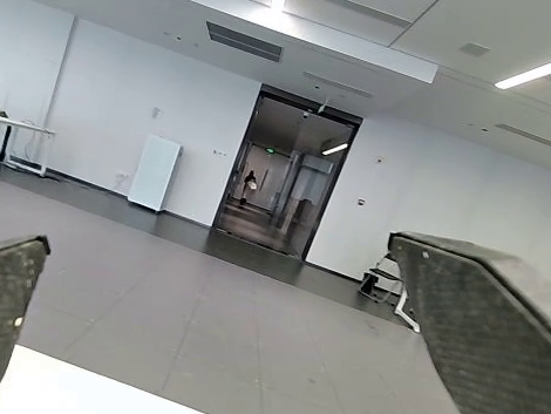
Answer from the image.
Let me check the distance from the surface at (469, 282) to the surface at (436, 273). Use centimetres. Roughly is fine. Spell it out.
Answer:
one centimetre
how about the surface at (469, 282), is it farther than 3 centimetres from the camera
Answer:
yes
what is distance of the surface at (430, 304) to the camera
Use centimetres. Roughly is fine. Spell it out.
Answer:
eight centimetres
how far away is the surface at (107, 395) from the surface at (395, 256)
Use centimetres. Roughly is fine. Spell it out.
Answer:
forty-three centimetres
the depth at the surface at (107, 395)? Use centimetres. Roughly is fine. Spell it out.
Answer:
thirty-nine centimetres
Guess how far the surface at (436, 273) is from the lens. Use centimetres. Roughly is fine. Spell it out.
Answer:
eight centimetres
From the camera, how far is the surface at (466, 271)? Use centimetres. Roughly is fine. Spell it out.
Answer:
seven centimetres
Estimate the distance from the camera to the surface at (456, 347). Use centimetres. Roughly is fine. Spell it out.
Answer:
seven centimetres
